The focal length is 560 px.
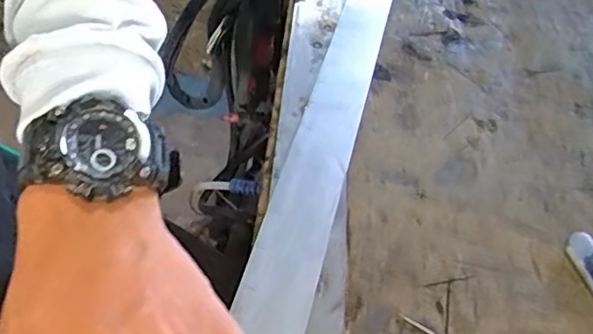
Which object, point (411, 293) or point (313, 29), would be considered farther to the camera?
point (313, 29)

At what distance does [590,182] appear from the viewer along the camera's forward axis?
15.25 inches

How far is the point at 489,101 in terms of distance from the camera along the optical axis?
434 mm

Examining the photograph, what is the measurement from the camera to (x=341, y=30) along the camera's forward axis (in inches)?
18.68

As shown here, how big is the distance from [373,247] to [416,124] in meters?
0.11

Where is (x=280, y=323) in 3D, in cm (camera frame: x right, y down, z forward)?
(-0.8, 7.8, 29.3)

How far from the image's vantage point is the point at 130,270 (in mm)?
224

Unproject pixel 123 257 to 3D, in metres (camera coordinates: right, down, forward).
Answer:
(-0.069, 0.035, 0.225)

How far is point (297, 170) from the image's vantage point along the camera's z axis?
0.36m

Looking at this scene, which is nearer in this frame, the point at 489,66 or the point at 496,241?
the point at 496,241

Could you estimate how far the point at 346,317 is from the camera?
30.4 centimetres

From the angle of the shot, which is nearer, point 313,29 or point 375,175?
point 375,175

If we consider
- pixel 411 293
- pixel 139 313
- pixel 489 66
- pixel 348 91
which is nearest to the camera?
pixel 139 313

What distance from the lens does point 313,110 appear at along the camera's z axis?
398 millimetres

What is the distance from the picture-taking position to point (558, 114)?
1.416 feet

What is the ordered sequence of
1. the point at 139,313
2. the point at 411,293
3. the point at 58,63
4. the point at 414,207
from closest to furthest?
1. the point at 139,313
2. the point at 58,63
3. the point at 411,293
4. the point at 414,207

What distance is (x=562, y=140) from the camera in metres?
0.41

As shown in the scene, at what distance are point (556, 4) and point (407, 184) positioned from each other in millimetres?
297

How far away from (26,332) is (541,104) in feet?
1.26

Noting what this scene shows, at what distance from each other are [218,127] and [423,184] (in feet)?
2.74

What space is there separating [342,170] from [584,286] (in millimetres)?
149

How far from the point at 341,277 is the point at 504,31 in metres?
0.30

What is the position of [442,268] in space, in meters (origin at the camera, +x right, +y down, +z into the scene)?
(0.081, 0.056, 0.327)
